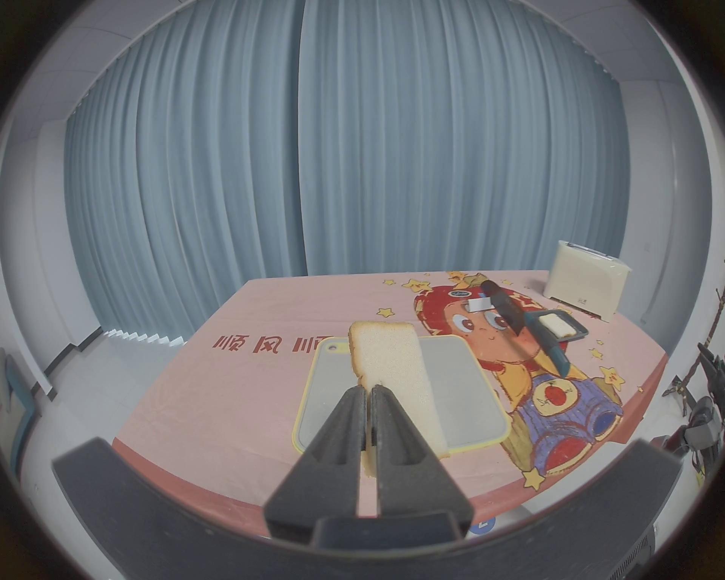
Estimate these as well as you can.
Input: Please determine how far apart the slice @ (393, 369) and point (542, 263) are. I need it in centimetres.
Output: 177.7 cm.
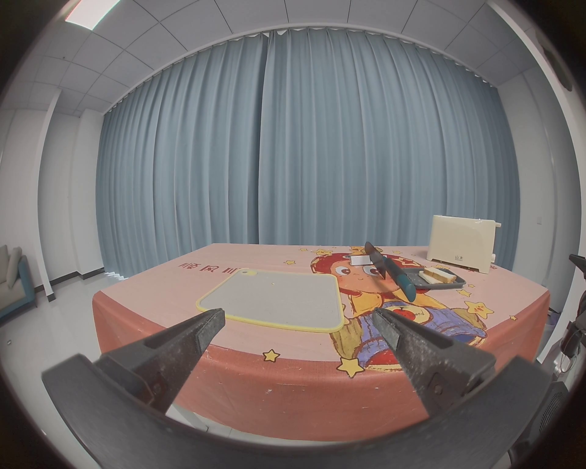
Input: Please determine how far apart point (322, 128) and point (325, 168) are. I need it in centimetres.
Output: 32.8 cm.
